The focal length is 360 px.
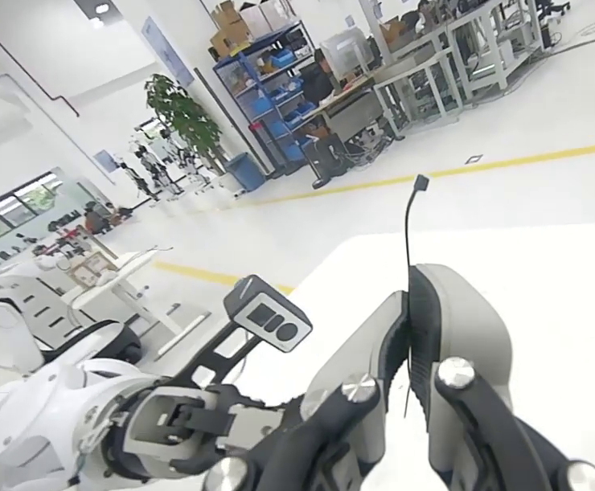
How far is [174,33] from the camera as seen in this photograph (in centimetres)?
466.5

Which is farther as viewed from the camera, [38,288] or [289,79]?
[289,79]

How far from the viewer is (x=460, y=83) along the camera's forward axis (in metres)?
3.68

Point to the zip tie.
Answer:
(408, 229)

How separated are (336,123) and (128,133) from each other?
4.16 metres

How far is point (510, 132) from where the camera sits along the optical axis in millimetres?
2594

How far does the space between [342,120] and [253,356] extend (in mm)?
3725

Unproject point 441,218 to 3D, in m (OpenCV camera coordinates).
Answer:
(0.910, -0.178, 2.158)

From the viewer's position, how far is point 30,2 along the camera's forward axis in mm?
6722

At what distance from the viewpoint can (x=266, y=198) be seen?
4908mm

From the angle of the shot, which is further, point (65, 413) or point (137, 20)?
point (137, 20)

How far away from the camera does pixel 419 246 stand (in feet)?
2.47

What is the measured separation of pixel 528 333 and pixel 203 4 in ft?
17.26

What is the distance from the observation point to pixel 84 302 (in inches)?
107.71

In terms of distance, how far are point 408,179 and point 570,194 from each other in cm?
147.5

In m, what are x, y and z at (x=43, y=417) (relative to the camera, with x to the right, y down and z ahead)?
(-0.177, 0.131, 0.320)

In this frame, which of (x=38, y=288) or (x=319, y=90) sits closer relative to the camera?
(x=38, y=288)

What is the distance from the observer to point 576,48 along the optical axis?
3.27 meters
